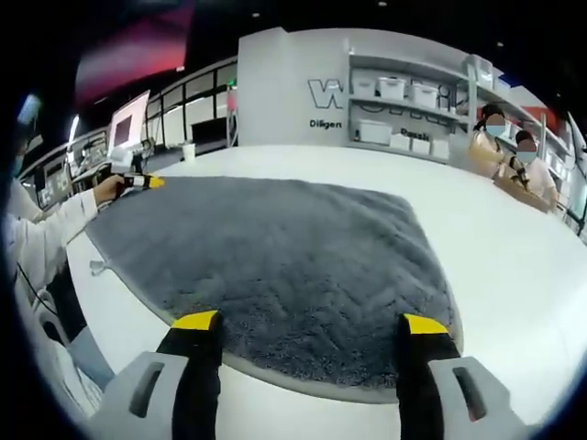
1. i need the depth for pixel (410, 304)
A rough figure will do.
The camera is 0.12 m from pixel (410, 304).
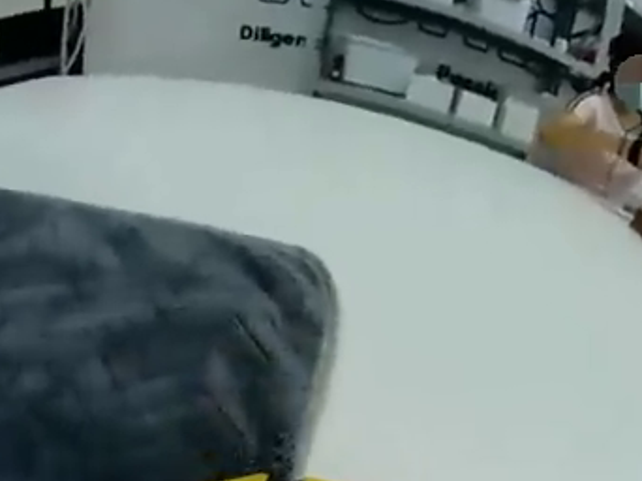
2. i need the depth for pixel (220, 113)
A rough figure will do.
The camera is 0.58 m from pixel (220, 113).
